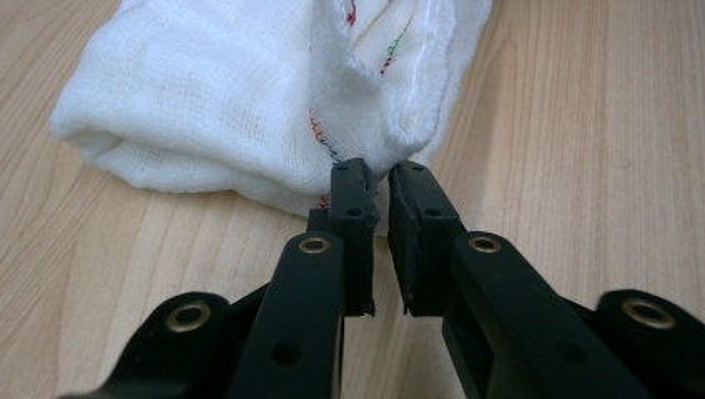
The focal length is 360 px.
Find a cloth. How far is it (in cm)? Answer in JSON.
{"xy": [228, 93], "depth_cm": 11.5}
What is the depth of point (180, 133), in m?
0.114
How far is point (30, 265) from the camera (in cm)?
12.7
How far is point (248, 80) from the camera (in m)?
0.108
